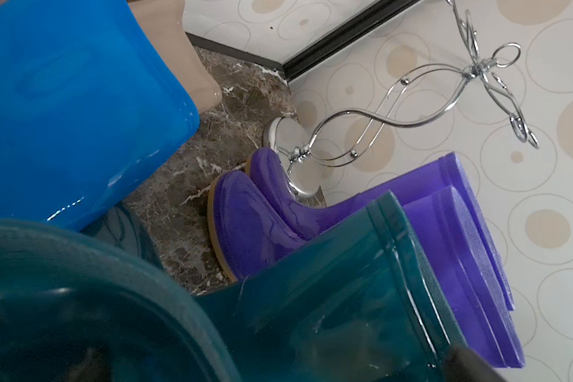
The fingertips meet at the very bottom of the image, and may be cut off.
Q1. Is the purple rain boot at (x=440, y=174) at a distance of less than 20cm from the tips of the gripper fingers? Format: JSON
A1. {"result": false}

